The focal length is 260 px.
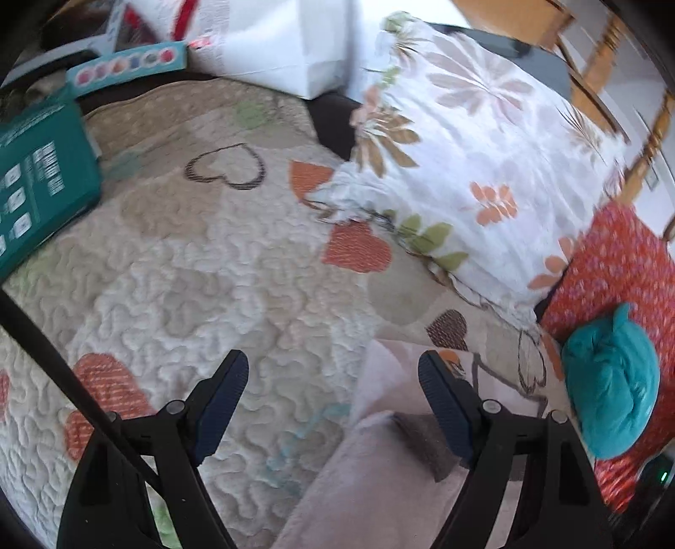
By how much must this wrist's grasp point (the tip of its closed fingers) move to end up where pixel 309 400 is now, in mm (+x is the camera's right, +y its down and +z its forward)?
(-19, 60, 62)

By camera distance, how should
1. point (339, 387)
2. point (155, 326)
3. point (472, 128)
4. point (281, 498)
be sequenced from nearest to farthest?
point (281, 498), point (155, 326), point (339, 387), point (472, 128)

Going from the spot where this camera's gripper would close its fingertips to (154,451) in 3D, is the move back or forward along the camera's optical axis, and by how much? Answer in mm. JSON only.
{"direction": "back", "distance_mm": 85}

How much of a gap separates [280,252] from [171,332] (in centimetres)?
13.2

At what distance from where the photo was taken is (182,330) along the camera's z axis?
0.174 m

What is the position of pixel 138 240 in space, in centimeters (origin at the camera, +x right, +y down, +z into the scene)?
(-18.3, -3.9, 19.0)

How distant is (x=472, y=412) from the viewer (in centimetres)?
6.7

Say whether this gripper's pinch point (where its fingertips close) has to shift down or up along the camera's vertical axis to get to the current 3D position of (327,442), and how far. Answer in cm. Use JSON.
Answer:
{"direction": "down", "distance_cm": 9.1}

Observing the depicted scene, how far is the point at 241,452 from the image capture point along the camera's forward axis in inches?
5.78

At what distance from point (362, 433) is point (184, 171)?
337 millimetres

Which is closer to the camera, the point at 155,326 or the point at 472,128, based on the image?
the point at 155,326

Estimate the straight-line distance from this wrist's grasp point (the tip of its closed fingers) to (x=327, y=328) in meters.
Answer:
0.105

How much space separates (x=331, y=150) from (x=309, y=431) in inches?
17.46

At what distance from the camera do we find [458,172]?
28.6cm

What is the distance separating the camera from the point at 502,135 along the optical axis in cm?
25.0

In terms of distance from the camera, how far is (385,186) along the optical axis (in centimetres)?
32.0

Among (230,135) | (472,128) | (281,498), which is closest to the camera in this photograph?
(281,498)

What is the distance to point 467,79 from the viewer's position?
24.3cm

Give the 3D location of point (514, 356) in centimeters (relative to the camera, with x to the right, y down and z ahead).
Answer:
(27.1, 11.0, 30.8)

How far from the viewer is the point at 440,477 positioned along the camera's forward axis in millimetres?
163

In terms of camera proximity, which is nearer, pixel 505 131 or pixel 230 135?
pixel 505 131

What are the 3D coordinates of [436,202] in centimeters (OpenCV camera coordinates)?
(13.3, -10.4, 30.6)

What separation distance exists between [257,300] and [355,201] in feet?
0.592

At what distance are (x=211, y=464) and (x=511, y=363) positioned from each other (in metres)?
0.381

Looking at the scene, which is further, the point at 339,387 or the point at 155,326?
the point at 339,387

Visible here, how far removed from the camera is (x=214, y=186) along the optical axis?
10.43 inches

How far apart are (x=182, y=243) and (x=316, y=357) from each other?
162 millimetres
